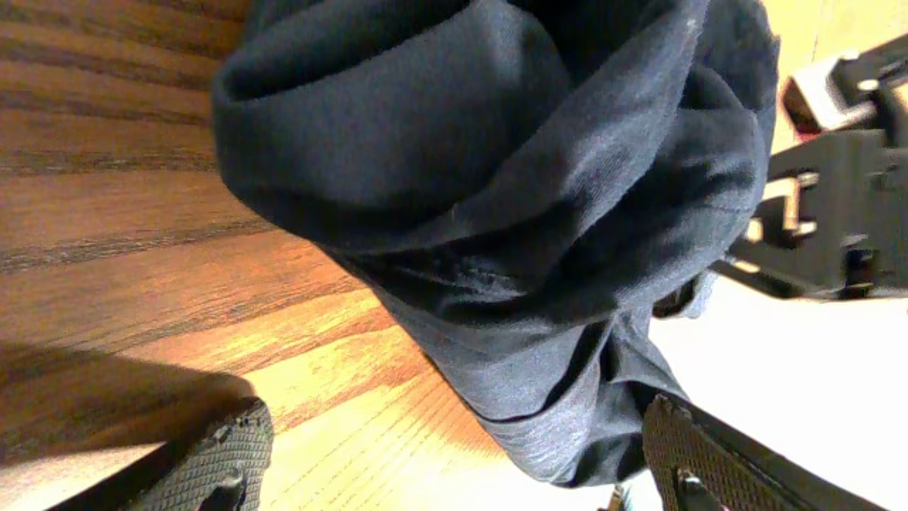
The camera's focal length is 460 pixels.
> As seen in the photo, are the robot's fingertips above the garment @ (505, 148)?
no
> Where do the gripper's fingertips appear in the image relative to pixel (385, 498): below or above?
above
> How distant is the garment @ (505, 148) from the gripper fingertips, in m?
about 0.057 m
